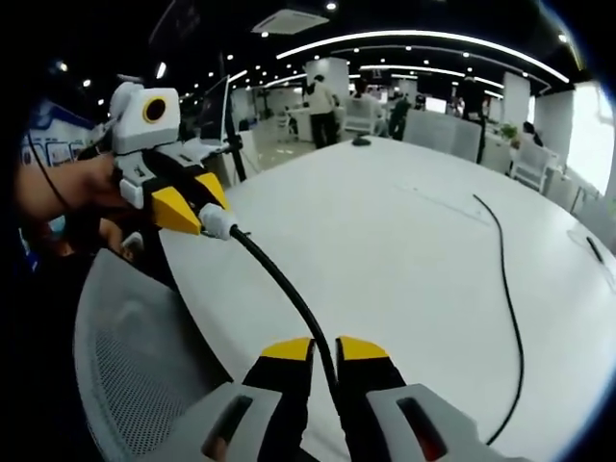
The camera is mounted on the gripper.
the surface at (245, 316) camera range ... 10.5 inches
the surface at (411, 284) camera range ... 11.2 inches
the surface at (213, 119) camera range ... 22.3 inches
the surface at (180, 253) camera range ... 15.3 inches
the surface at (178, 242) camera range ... 16.7 inches
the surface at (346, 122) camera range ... 106.1 inches
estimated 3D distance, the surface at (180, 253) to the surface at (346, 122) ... 118.8 inches
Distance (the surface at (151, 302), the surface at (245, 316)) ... 6.9 inches
